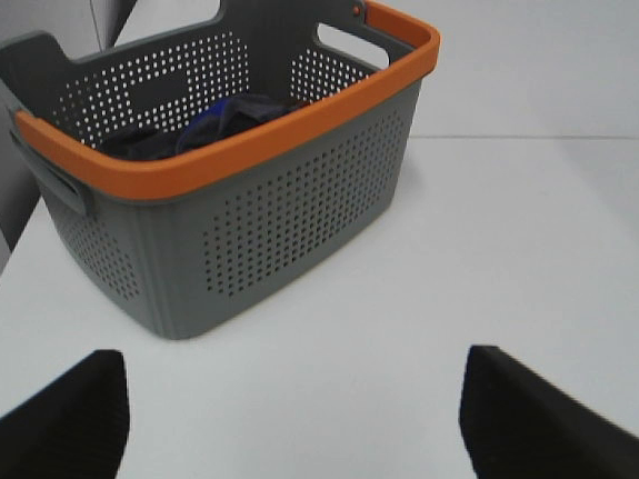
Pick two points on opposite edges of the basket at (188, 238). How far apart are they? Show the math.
Actual size: about 35.5 cm
Edge pixels: (43, 197), (408, 133)
Size in the image = sqrt((408 - 43)^2 + (197 - 133)^2) = 371 px
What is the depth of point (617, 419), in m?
0.444
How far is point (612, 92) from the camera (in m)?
0.878
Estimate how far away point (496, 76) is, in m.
0.912
